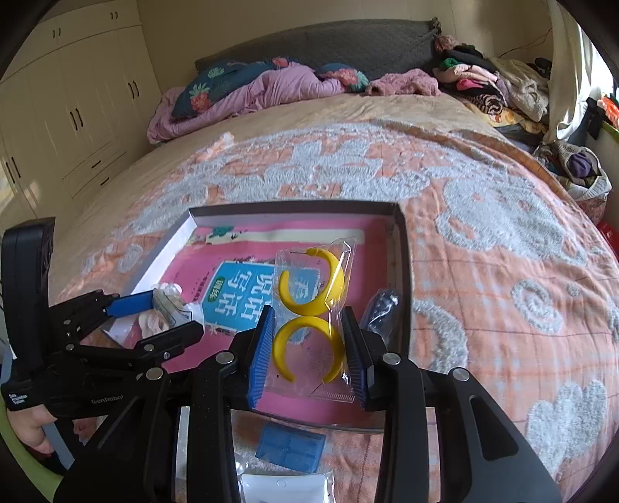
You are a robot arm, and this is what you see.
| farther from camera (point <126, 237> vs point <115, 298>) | point <126, 237> |
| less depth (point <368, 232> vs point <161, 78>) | point <368, 232> |
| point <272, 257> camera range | 270 millimeters |
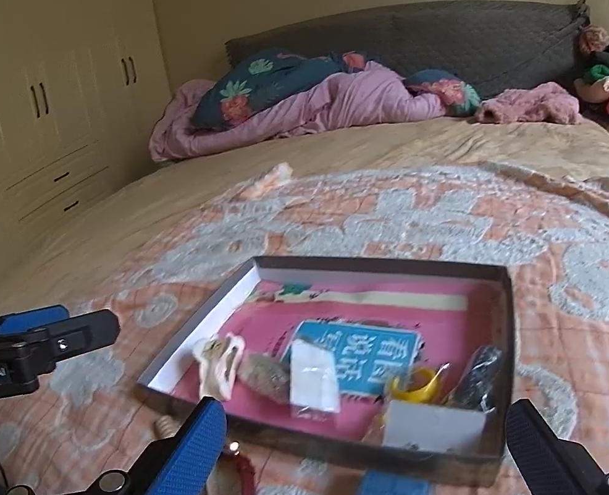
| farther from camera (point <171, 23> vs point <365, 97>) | point <171, 23> |
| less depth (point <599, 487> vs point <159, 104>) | point <599, 487> |
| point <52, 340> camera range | 144 millimeters |
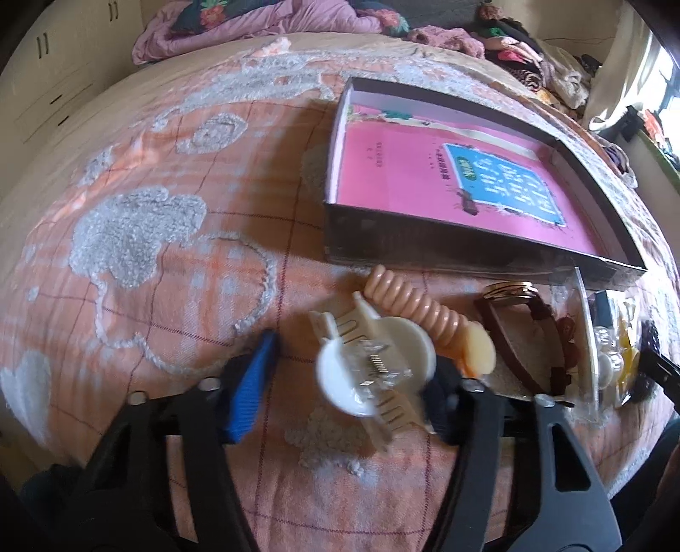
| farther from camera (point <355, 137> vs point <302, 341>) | point <355, 137> |
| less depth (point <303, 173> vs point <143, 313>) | point <143, 313> |
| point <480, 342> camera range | 107 millimeters |
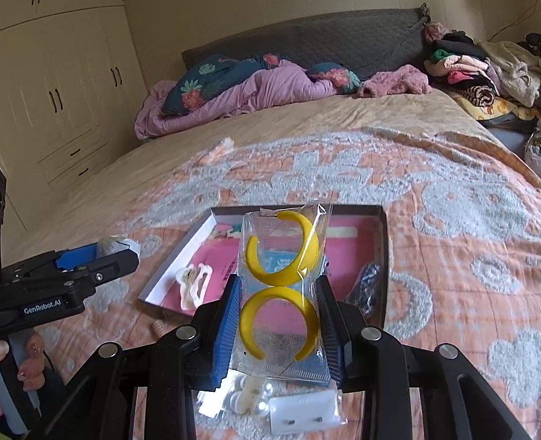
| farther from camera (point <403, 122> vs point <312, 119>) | point <312, 119> |
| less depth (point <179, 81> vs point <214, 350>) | point <214, 350> |
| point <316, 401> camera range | 205 millimeters |
